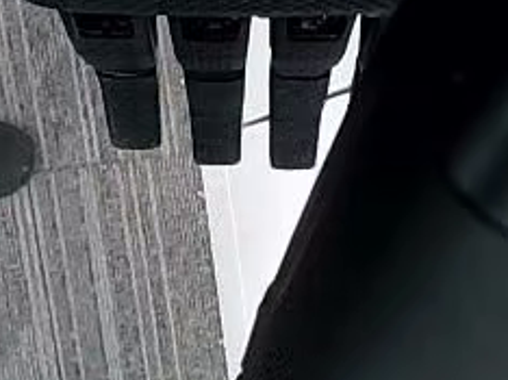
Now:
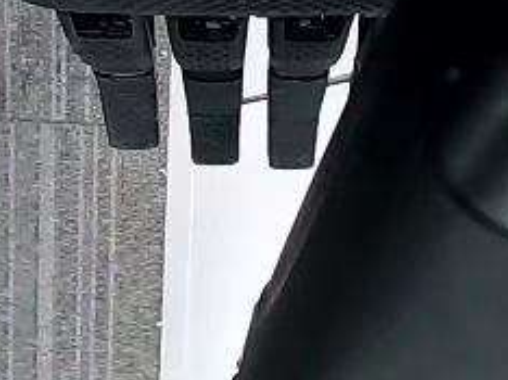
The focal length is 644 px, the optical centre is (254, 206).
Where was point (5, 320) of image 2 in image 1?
[75, 360]
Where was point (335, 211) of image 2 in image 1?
on the gripper
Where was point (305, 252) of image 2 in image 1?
on the gripper
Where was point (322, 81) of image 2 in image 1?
on the gripper
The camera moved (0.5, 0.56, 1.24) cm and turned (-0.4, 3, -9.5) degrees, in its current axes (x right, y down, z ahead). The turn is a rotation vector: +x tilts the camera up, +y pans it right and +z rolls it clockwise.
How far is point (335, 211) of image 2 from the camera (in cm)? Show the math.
Same point in image 1: it moves with the camera, so can't triangulate
Depth by eye ≈ 5.0 cm
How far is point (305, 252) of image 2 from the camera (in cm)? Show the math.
Same point in image 1: it moves with the camera, so can't triangulate
Depth by eye ≈ 5.3 cm
